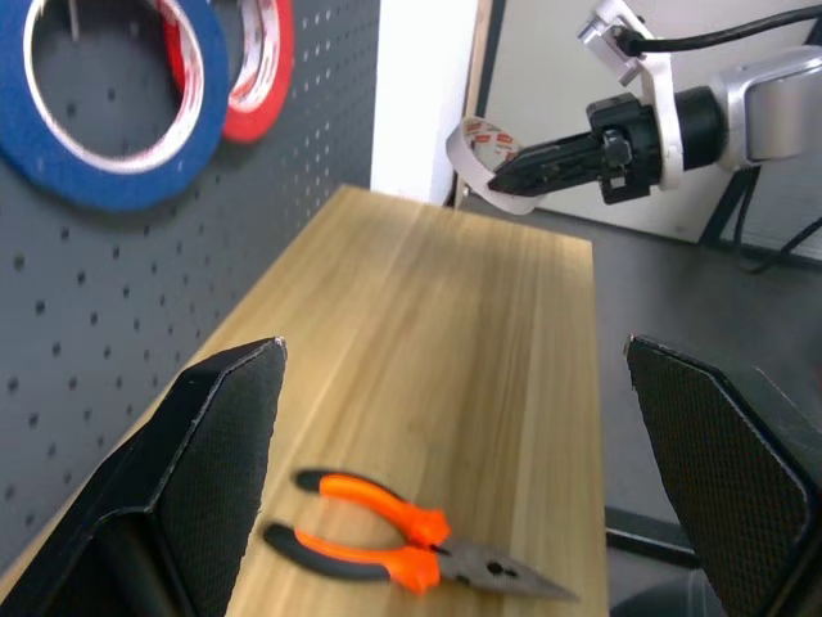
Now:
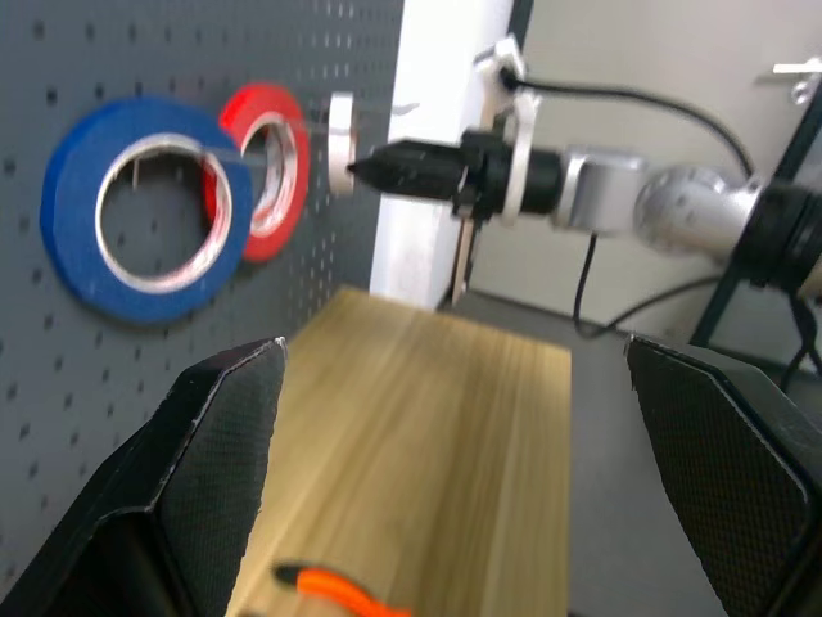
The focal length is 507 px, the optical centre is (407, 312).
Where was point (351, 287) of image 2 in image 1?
[351, 185]
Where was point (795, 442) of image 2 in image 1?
on the gripper
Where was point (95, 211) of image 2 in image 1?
[23, 59]
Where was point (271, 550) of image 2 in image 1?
[290, 457]
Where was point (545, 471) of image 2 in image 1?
[572, 363]
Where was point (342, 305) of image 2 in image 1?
[342, 204]
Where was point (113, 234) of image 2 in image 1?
[59, 101]
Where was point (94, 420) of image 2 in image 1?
[76, 329]
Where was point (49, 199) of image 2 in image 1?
out of view
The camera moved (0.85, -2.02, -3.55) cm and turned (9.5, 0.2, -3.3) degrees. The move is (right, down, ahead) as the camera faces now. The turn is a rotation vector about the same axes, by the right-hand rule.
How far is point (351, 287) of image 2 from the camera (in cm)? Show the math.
Match in image 1: (351, 185)
Lens distortion: small
Corrected for the turn = (351, 185) rotated by (-9.5, -0.2, 3.3) degrees = (356, 269)
Shift in y = 269 - 287 = -18 px
Pixels from centre = 269 - 312 = -43 px
Depth = (focal length * move down - pixels from centre * move ahead) / shift = (507 * (-2.02) - (-43) * (-3.55)) / (-18) = (-1024.14 - 152.65) / (-18) = -1176.79 / (-18) = 65.4 cm
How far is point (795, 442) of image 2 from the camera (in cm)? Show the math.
Match in image 1: it moves with the camera, so can't triangulate
Depth by eye ≈ 6.2 cm
